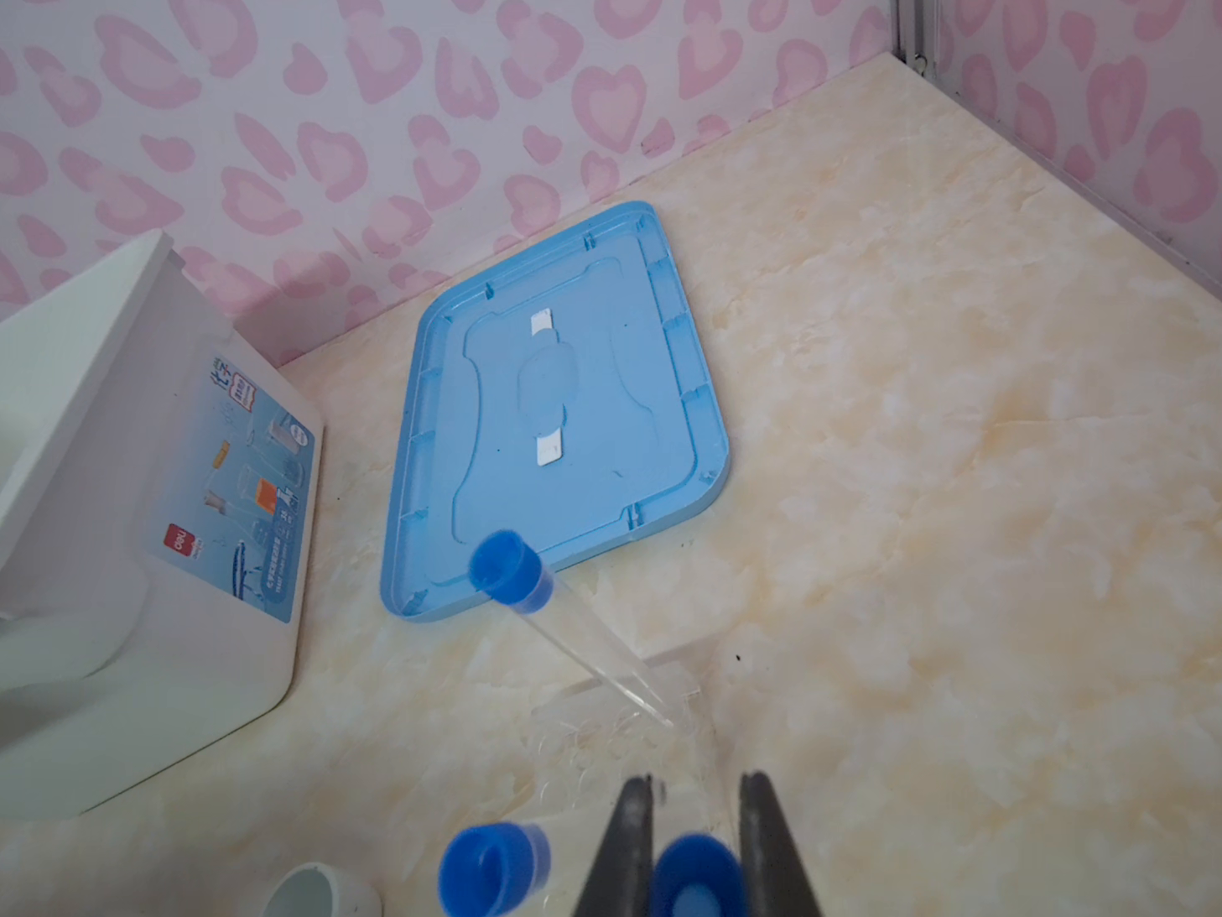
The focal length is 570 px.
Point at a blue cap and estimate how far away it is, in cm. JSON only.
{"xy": [497, 858], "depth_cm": 10.8}
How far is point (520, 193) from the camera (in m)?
0.59
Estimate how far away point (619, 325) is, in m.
0.44
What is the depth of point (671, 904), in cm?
7.8
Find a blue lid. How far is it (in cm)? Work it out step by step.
Pixel: (564, 439)
Opposite edges: (395, 466), (699, 343)
Size in the image = sqrt((699 - 395)^2 + (466 - 343)^2) = 328 px
Real size: about 25.0 cm
Depth = focal length * real size / size in the image = 570 * 25.0 / 328 = 43.4 cm
